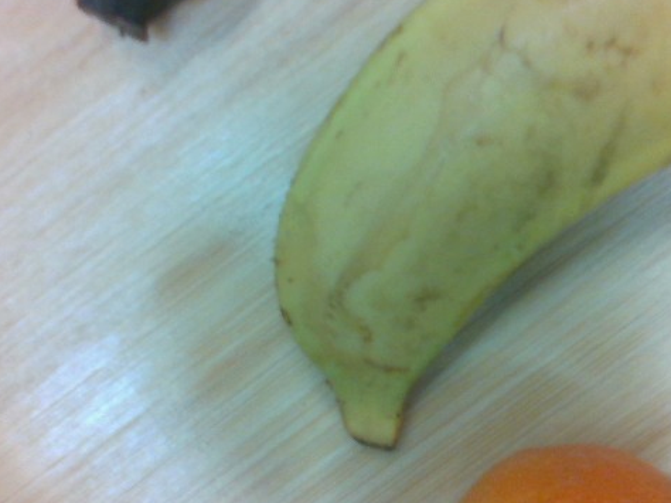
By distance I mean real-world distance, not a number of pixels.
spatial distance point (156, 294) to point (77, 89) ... 38 millimeters
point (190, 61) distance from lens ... 150 millimeters
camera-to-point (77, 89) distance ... 151 millimeters
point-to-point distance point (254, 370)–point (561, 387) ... 58 millimeters
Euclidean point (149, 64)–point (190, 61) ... 7 millimeters
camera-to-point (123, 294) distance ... 158 millimeters
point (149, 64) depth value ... 150 millimeters
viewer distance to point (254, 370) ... 161 millimeters
